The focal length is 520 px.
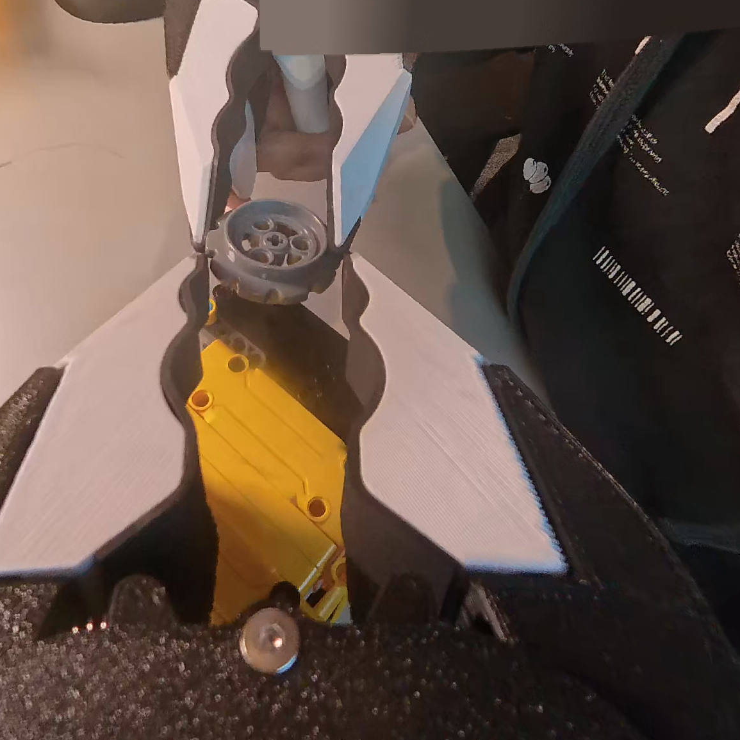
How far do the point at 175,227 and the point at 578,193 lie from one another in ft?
0.712

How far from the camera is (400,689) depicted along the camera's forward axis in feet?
0.175

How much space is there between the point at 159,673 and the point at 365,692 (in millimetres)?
20

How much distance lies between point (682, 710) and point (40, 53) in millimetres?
437

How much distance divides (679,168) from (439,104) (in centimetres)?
27.8

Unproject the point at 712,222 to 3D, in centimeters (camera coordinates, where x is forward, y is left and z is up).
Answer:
(23.0, -13.5, 6.2)

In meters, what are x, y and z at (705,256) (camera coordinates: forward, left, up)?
(0.236, -0.135, 0.049)

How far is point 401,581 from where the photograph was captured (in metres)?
0.066

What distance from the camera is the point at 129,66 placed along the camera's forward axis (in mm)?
319

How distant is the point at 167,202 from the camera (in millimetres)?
291

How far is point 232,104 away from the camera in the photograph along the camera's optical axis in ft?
0.503

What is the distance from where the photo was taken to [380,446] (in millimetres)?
82

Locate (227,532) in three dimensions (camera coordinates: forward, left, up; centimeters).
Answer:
(14.0, 4.0, -4.3)

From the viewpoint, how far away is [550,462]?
84 mm

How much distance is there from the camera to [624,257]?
0.850 ft

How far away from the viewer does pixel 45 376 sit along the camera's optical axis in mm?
84
